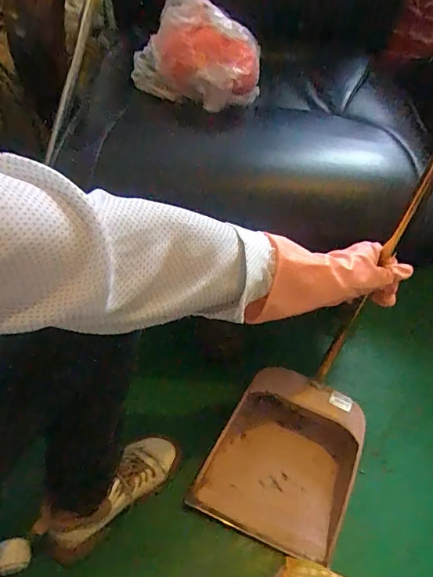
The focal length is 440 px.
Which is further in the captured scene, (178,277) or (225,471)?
(225,471)

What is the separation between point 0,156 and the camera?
0.310 meters

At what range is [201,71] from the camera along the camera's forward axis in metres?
0.651

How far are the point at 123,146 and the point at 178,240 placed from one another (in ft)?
1.560

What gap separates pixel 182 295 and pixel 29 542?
0.543m

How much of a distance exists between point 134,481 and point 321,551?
34.0cm

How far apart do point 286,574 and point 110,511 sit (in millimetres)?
280

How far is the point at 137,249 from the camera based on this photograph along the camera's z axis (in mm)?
362

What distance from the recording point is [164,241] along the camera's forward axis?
1.236 ft

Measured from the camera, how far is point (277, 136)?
0.670m

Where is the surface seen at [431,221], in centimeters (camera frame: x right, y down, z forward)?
(58.8, -17.7, 122.3)

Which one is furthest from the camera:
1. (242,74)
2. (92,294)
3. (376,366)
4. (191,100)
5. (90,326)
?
(376,366)

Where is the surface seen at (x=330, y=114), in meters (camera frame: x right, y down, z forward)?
(0.181, -0.271, 0.728)

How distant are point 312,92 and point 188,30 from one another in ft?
0.788

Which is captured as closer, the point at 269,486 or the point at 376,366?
the point at 269,486

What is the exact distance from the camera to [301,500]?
749mm

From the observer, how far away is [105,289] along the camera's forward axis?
1.060 feet

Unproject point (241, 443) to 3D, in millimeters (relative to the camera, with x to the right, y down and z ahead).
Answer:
(47, 290, 791)

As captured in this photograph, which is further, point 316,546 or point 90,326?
point 316,546

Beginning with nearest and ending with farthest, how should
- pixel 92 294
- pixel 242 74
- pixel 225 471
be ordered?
pixel 92 294, pixel 242 74, pixel 225 471

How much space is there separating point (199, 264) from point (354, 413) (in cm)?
51.9

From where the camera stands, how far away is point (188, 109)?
704 millimetres

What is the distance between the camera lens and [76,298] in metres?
0.323
